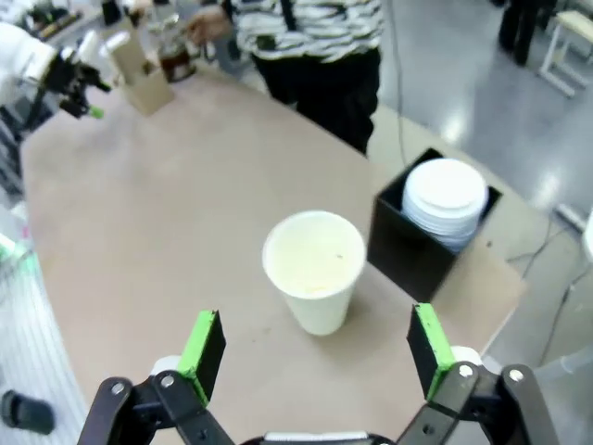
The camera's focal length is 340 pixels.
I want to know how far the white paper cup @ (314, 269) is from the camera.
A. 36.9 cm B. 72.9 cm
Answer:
A. 36.9 cm
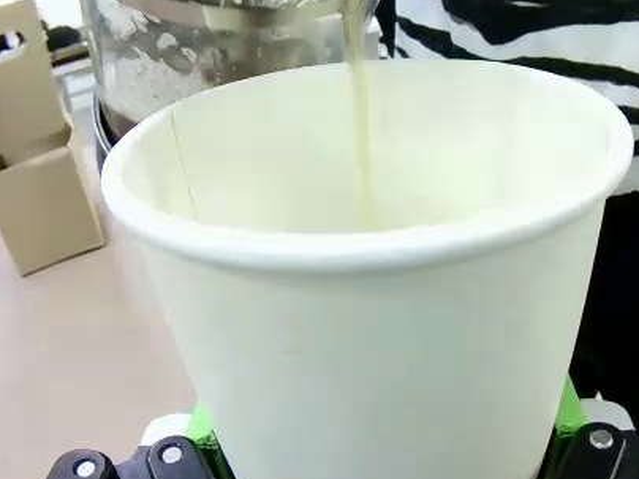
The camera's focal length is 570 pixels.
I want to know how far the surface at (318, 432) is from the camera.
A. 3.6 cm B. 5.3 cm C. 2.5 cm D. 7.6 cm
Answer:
D. 7.6 cm
